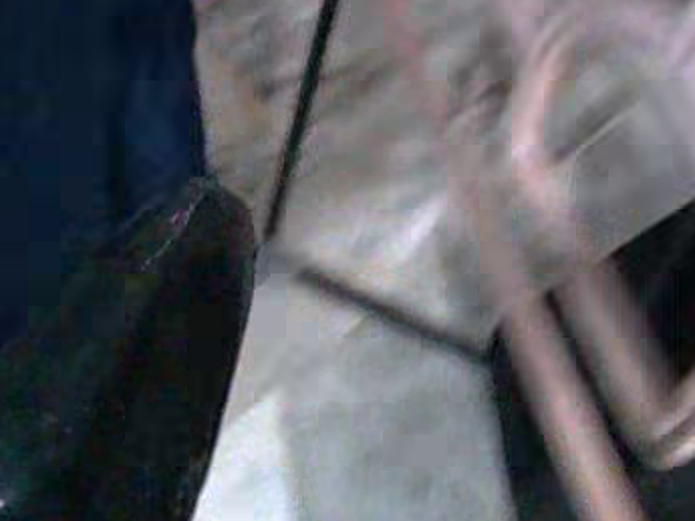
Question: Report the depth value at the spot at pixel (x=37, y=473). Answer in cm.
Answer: 6.2 centimetres

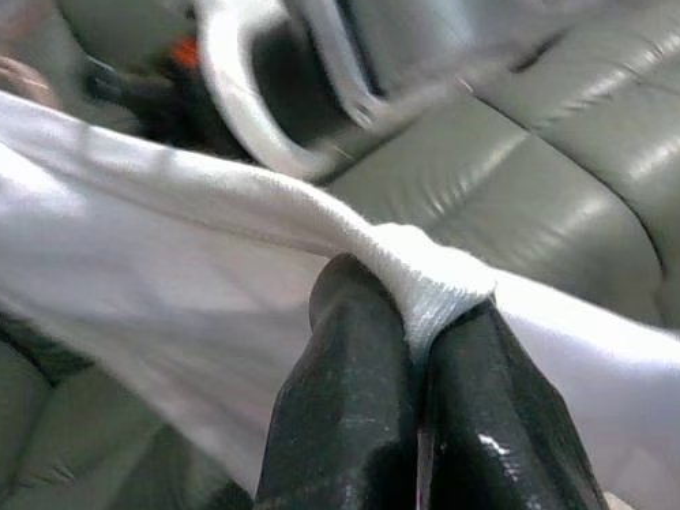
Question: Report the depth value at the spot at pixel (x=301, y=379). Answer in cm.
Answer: 6.5 centimetres

